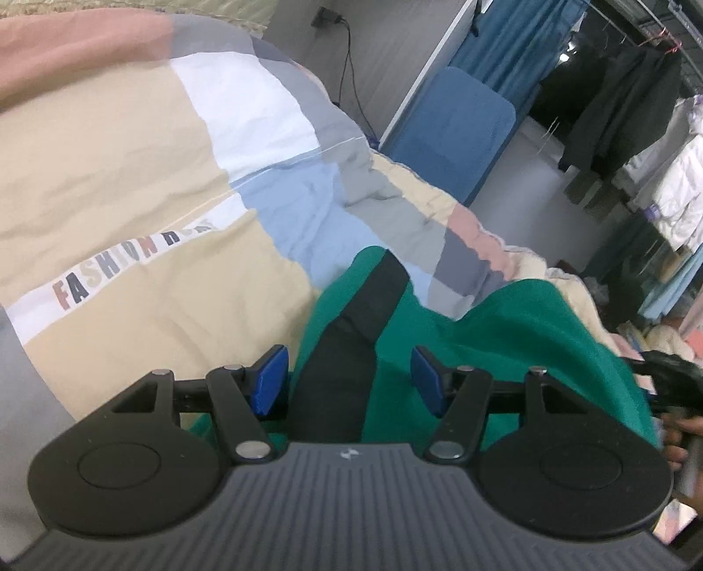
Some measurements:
Which would the camera see as farther away: point (455, 440) or the blue curtain at (505, 48)? Tell me briefly.
=> The blue curtain at (505, 48) is farther.
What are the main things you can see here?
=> A bed with patterned bedding, green and black fabric, a blue curtain, hanging clothes, a hand and a black gripper.
Which is closer to where the photo was taken from, point (606, 291) or point (569, 254)? Tell me briefly.
=> Closer: point (606, 291)
Determine whether the blue padded panel at (462, 132) or the patchwork quilt at (132, 185) is closer to the camera. Tell me briefly.
=> The patchwork quilt is the nearer one.
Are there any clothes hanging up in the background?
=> Yes, on the right side.
What's the distance from my viewpoint to point (490, 223), in feet? No need to be exact. Tell me briefly.
=> Maybe 8 feet.
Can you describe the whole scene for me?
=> A black gripper with blue-tipped fingers is in front of a bunched green and black cloth on a bed with color-blocked bedding. Behind the bed are a blue panel and a blue curtain, with clothes hanging on the right. Part of a hand holding a dark device shows at the right edge.
